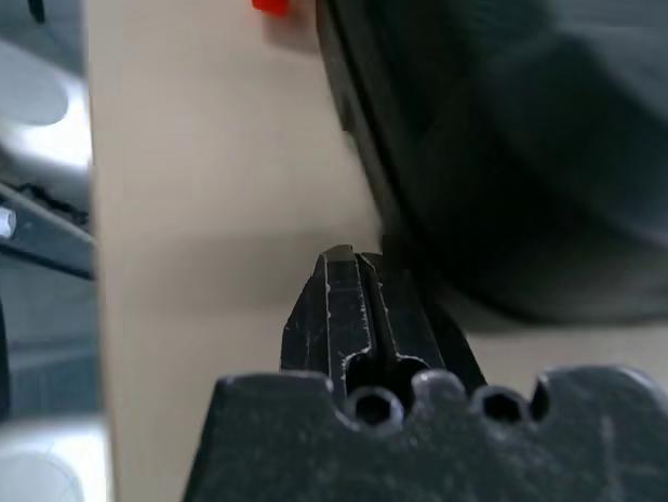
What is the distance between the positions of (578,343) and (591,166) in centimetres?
7.5

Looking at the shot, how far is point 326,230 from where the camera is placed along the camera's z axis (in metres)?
0.12

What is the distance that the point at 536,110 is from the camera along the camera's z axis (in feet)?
0.21

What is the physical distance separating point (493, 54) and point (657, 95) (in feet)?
0.13

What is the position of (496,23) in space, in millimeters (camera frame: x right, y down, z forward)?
(25, -35, 64)

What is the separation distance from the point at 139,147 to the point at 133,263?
0.04 metres

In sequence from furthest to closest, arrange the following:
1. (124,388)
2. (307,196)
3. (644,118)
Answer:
(307,196), (124,388), (644,118)

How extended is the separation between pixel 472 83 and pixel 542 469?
0.05 metres

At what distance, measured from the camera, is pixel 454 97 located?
0.07m

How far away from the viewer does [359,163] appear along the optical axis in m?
0.13

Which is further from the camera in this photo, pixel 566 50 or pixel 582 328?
pixel 582 328

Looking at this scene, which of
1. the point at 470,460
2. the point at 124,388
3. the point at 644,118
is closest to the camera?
the point at 470,460

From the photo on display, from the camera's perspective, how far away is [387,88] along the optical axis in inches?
4.71

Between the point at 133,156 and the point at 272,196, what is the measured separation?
0.140 feet

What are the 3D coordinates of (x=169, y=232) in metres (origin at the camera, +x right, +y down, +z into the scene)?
(-0.045, -0.005, 0.116)

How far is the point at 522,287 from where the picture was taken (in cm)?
10.5

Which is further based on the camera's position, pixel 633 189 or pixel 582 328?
pixel 582 328

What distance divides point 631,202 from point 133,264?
4.54 inches

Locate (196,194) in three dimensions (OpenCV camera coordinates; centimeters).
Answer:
(-3.9, -1.6, 12.1)

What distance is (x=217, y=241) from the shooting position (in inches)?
4.59

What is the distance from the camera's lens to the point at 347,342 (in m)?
0.07

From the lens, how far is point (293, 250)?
0.12 metres

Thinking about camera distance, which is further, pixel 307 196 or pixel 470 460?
pixel 307 196
